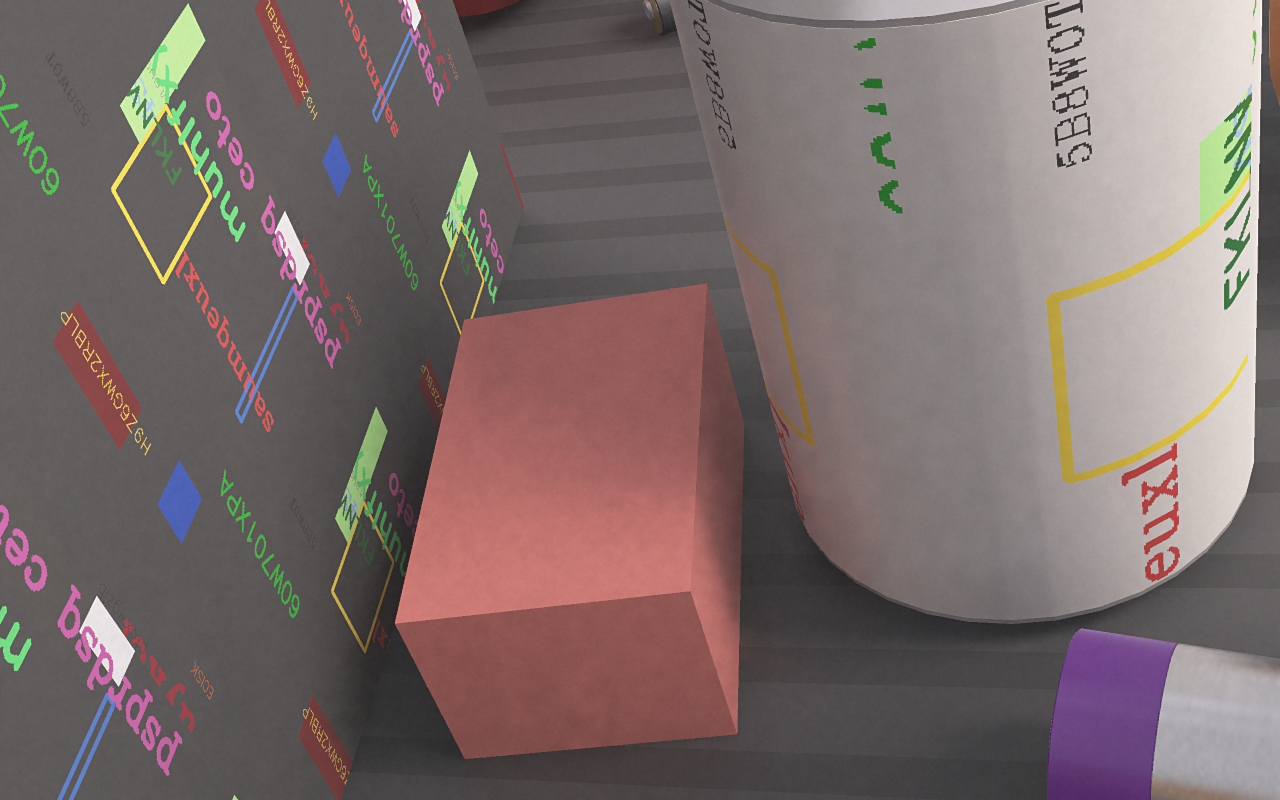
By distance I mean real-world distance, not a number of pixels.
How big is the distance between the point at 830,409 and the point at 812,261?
0.027m

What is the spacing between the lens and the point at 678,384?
0.251 m

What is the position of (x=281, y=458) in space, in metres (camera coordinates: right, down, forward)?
(-0.053, 0.009, 0.238)

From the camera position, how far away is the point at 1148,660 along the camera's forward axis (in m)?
0.201

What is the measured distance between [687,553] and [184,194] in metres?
0.085

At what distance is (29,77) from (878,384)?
0.112 meters

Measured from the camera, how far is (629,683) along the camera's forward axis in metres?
0.233

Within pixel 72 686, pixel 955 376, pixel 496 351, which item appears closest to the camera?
pixel 72 686

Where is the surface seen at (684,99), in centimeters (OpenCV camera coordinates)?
(1.1, -7.1, 37.8)

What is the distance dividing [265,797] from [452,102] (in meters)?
0.151

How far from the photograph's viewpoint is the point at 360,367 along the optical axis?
0.267 metres

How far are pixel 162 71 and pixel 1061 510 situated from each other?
13.6 centimetres

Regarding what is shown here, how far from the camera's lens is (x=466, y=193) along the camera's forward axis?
32.4 centimetres

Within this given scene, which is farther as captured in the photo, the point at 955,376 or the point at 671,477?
the point at 671,477

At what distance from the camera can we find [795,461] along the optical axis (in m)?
0.246

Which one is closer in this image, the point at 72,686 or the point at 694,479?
the point at 72,686

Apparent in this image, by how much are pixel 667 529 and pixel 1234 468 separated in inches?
3.31

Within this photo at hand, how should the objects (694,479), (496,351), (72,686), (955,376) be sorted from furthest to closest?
1. (496,351)
2. (694,479)
3. (955,376)
4. (72,686)

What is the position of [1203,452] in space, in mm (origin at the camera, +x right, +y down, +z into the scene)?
(79, 7, 225)

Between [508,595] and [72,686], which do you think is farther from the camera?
[508,595]

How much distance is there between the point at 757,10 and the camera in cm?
18.2

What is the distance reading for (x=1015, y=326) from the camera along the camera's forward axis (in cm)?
20.0

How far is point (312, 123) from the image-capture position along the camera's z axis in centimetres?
25.8
